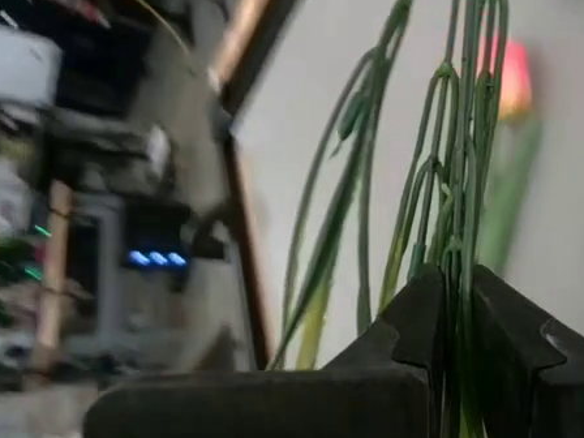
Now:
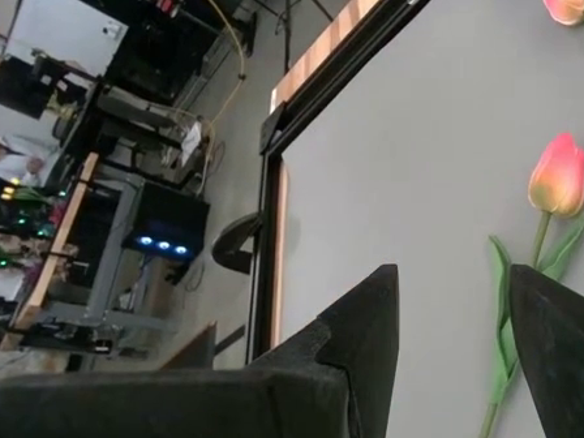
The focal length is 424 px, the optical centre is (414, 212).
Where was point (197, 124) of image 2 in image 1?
[161, 133]
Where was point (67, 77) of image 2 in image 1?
[9, 112]
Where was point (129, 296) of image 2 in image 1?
[140, 315]
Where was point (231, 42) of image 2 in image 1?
[170, 38]
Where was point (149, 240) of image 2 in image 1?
[144, 258]
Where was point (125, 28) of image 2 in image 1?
[58, 50]
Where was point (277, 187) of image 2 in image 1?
[237, 170]
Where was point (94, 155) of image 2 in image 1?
[65, 187]
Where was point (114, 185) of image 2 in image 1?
[92, 212]
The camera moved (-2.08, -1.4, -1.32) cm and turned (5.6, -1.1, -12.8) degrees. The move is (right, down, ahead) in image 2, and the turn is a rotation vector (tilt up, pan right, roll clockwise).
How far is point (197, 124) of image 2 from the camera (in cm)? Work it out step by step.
In image 1: (161, 133)
Lens distortion: small
Without the rotation = (161, 133) rotated by (-5.6, 1.1, 12.8) degrees = (195, 124)
Disparity in x = 195 − 197 = -2 px, too small to triangulate
Depth by eye ≈ 403.5 cm
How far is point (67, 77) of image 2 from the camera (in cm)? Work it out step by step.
In image 1: (9, 112)
Lens distortion: small
Without the rotation = (9, 112) rotated by (-5.6, 1.1, 12.8) degrees = (61, 74)
Disparity in x = 61 − 67 = -6 px, too small to triangulate
Depth by eye ≈ 330.8 cm
